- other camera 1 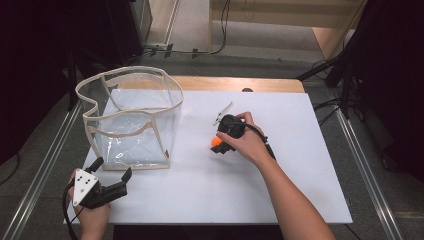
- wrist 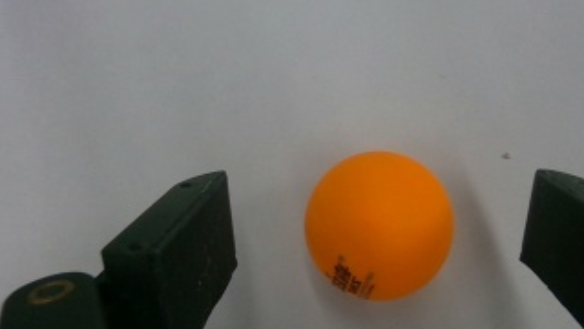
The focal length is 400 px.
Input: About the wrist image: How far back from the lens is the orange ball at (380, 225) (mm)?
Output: Around 92 mm
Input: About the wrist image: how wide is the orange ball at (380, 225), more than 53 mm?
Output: No
